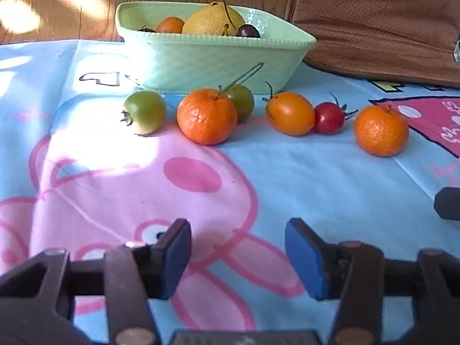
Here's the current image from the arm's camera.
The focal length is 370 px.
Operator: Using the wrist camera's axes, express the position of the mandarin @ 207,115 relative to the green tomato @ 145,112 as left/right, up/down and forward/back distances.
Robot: 4.0 cm right, then 0.3 cm down, then 0.0 cm back
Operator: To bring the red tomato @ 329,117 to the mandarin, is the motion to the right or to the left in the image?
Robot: left
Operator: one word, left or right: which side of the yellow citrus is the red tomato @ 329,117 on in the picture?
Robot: right
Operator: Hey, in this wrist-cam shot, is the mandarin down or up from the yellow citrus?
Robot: down
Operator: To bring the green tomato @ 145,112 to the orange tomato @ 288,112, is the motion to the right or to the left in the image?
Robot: right
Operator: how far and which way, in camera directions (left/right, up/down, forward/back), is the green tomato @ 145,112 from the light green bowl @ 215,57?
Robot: 4.1 cm left, then 4.8 cm down, then 5.6 cm back
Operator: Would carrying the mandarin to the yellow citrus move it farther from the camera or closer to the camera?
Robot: farther
